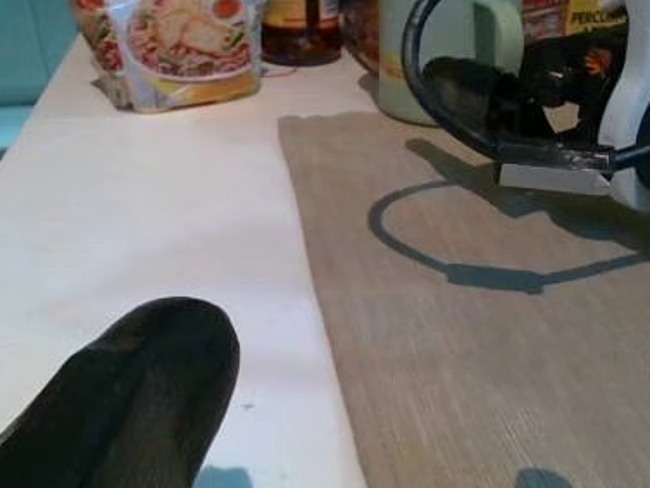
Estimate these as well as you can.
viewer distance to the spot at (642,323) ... 221 millimetres
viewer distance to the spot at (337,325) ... 230 millimetres
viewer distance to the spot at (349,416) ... 191 millimetres
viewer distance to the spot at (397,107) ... 391 millimetres
